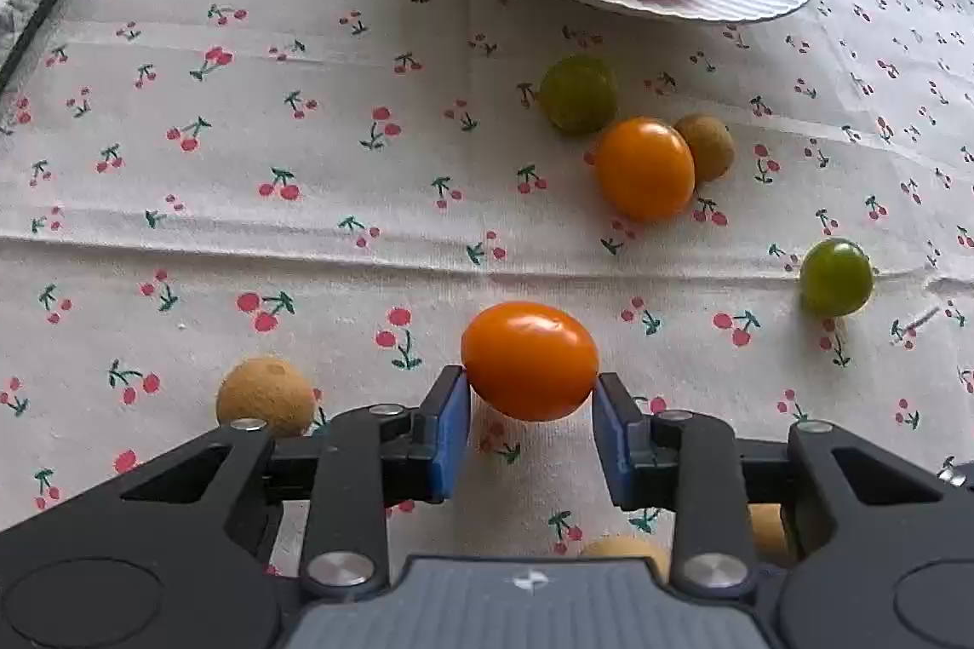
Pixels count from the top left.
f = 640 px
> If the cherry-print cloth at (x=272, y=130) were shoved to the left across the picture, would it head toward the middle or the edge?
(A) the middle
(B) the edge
B
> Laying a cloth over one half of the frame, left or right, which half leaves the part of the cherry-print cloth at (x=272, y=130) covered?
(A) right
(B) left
B
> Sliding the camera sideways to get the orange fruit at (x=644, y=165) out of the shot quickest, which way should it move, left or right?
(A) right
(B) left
B
